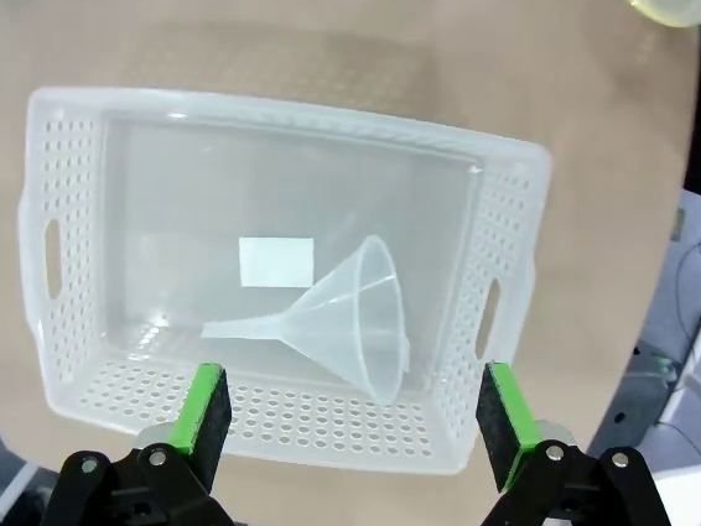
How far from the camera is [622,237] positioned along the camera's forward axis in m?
0.311

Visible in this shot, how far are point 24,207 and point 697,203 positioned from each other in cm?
180.7

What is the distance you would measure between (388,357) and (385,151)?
0.477ft

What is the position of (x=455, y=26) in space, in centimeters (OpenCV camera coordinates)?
(7.0, -15.5, 26.3)

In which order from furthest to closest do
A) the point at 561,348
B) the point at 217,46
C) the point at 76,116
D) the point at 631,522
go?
the point at 561,348 → the point at 217,46 → the point at 76,116 → the point at 631,522

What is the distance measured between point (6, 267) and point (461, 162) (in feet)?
1.206

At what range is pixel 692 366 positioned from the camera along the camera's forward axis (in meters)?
1.421

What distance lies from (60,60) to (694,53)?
50.1 cm

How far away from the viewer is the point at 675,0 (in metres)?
0.252

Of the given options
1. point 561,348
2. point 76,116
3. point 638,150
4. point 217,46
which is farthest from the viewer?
point 561,348

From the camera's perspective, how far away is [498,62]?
27.0 centimetres

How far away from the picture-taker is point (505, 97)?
0.277 metres

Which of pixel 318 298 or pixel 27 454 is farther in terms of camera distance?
pixel 27 454

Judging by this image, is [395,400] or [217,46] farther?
[395,400]

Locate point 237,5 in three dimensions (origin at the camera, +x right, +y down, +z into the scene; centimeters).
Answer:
(-7.3, -16.8, 25.3)

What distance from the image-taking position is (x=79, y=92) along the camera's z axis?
19.6 cm

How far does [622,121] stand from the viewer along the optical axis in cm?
28.4

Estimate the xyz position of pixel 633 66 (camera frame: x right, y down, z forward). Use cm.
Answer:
(21.6, -14.8, 27.1)

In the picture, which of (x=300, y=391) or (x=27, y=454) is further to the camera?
(x=27, y=454)

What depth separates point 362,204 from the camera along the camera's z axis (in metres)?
0.295

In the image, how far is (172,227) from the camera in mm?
294

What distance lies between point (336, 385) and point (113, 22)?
31.4 cm

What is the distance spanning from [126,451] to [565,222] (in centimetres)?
41.9
